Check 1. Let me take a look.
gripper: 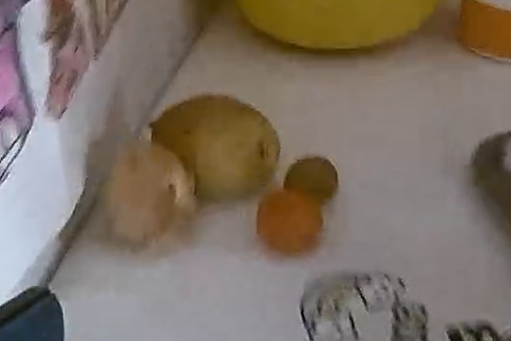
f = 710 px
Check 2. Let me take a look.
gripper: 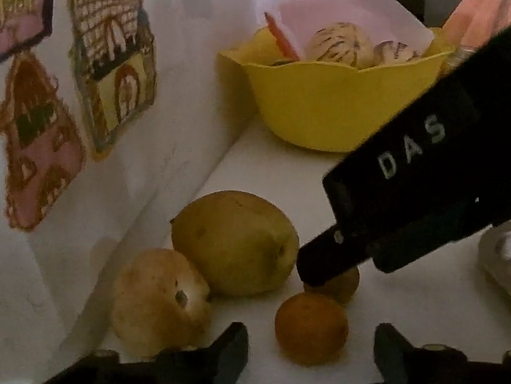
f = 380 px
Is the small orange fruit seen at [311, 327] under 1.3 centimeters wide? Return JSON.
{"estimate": false}

